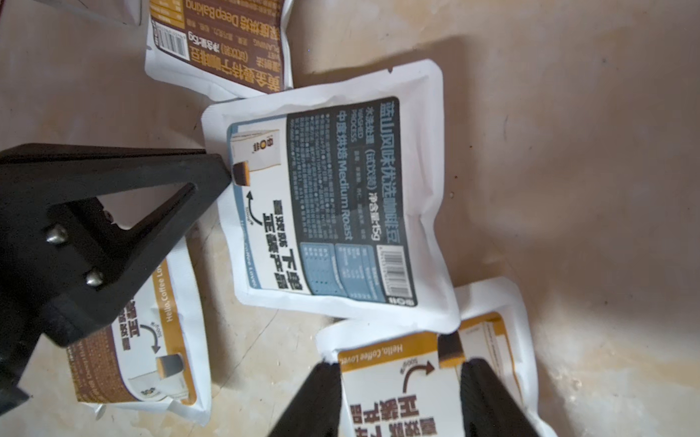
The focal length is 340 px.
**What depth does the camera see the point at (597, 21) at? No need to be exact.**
4 in from the camera.

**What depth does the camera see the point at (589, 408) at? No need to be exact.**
5 in from the camera.

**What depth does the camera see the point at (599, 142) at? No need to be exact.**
4 in from the camera.

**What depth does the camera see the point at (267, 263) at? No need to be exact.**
7 in from the camera.

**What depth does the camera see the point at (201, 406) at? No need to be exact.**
8 in from the camera.

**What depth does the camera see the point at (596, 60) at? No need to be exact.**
4 in from the camera.

